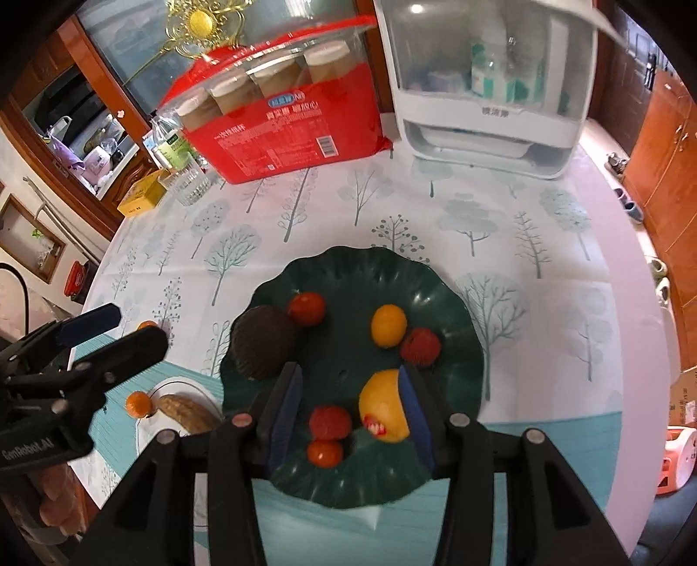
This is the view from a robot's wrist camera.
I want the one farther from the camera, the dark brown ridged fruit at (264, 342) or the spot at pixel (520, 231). spot at pixel (520, 231)
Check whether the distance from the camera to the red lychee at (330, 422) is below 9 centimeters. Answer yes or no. no
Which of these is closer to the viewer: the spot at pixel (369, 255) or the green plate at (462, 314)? green plate at (462, 314)
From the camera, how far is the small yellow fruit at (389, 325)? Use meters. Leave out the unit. 0.216
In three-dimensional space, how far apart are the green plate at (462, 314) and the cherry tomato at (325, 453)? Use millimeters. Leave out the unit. 161
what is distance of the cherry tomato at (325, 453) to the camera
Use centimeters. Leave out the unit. 18.6
